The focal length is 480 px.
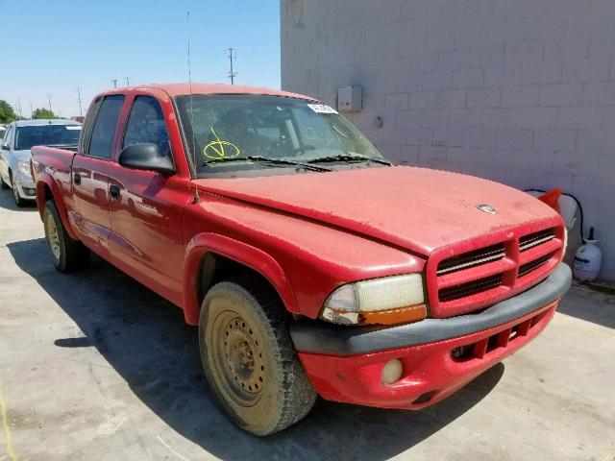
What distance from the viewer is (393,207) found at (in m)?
2.37

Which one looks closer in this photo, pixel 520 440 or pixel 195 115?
pixel 520 440

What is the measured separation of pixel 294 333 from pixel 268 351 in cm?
20

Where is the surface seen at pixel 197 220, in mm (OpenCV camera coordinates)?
(-606, -56, 2670)

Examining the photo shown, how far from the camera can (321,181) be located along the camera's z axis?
9.14 feet

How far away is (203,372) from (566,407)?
2206 mm

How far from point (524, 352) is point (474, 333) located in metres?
1.59

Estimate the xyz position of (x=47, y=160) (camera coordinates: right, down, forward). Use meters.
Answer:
(-2.76, -0.74, 5.14)

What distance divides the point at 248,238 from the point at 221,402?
3.31 feet

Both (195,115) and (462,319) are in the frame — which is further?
(195,115)

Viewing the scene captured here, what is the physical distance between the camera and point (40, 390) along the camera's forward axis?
2.92m

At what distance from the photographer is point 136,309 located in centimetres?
418

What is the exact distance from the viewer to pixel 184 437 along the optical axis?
98.3 inches

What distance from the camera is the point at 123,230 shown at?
3.54 m

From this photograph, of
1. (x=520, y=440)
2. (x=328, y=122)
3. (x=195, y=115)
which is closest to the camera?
(x=520, y=440)

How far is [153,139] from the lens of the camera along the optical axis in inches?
129

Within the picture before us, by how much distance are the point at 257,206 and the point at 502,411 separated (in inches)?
70.6

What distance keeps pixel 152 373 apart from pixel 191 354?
1.07 ft

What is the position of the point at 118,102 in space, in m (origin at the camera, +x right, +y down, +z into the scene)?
(-1.54, -1.05, 3.96)

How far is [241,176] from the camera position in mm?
2887

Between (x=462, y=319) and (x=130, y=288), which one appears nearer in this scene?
(x=462, y=319)

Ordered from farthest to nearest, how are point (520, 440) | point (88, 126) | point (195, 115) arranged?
point (88, 126), point (195, 115), point (520, 440)

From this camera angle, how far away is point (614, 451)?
95.3 inches
